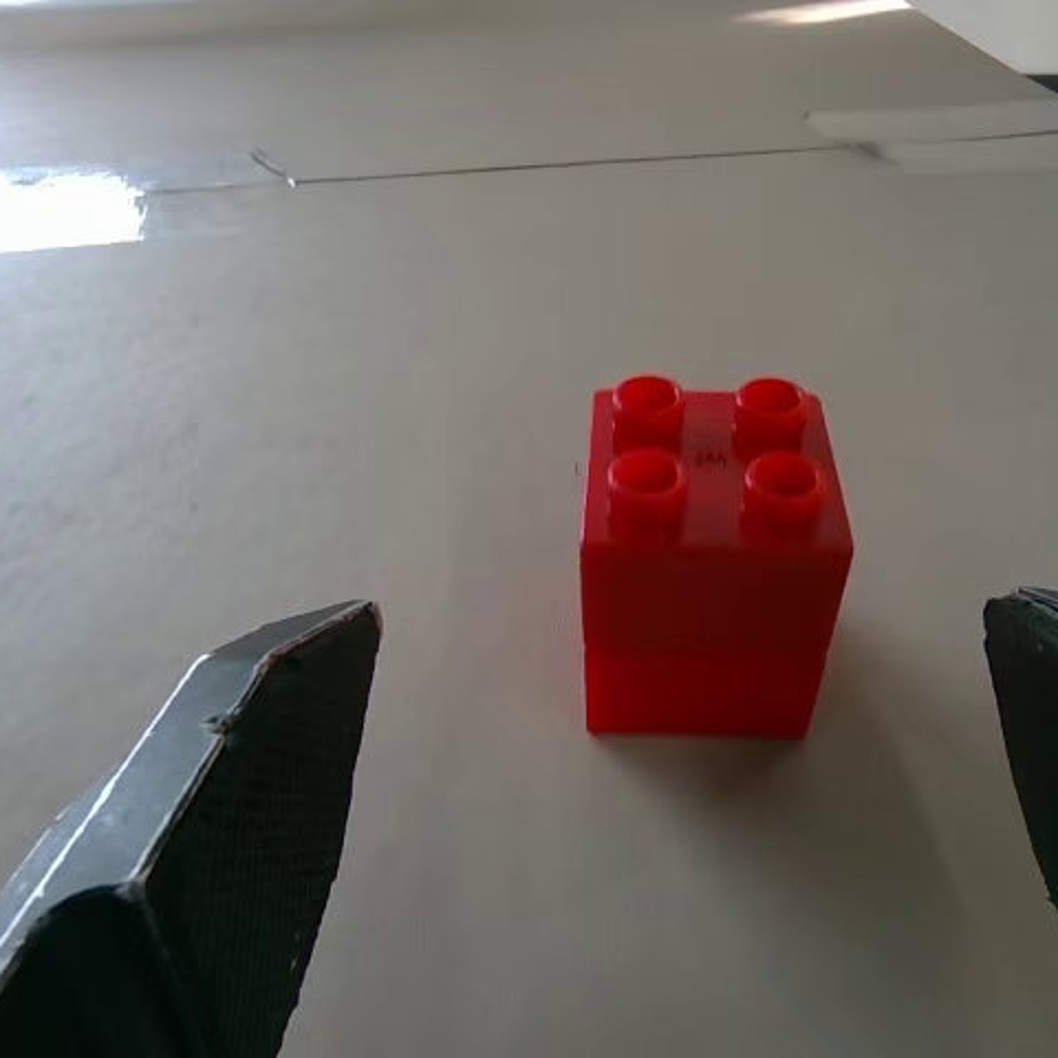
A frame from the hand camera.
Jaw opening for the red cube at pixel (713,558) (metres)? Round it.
0.03 m

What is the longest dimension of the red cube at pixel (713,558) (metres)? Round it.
0.05 m

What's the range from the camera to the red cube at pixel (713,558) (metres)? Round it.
0.10 m

